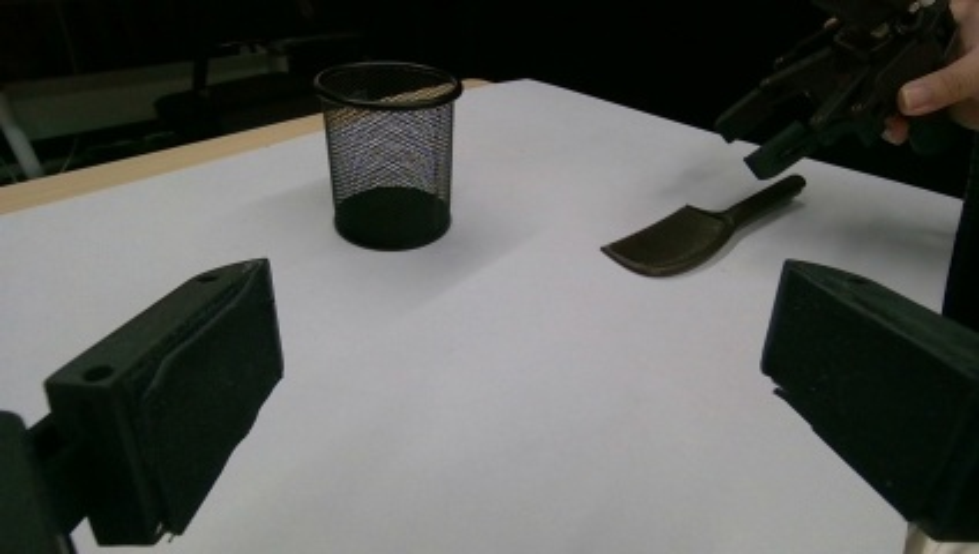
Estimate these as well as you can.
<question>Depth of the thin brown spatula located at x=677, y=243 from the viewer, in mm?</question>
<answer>361 mm</answer>
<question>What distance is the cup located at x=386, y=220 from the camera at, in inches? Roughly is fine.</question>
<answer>13 in</answer>
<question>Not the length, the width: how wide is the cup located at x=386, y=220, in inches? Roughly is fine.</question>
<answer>3 in</answer>
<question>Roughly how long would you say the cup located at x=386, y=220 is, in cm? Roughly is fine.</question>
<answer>13 cm</answer>
